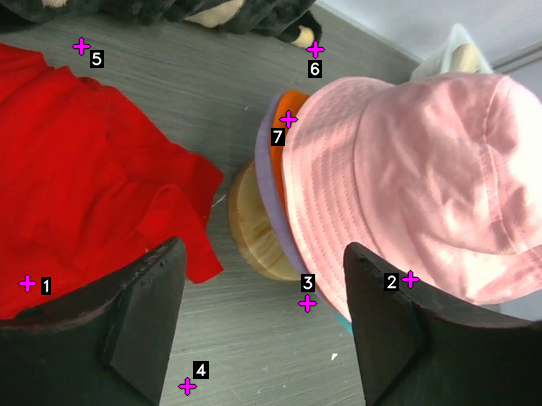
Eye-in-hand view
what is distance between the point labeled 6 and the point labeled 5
That's roughly 12.9 inches.
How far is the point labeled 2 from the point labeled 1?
About 9.2 inches apart.
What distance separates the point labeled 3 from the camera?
Roughly 17.2 inches from the viewpoint.
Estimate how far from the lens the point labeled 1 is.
I'd estimate 9.0 inches.
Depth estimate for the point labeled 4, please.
12.9 inches or so.
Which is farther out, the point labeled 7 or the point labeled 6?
Probably the point labeled 6.
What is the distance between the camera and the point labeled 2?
3.9 inches.
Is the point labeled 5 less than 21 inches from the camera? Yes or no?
yes
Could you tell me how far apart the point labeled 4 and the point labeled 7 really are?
I'd say 10.0 inches.
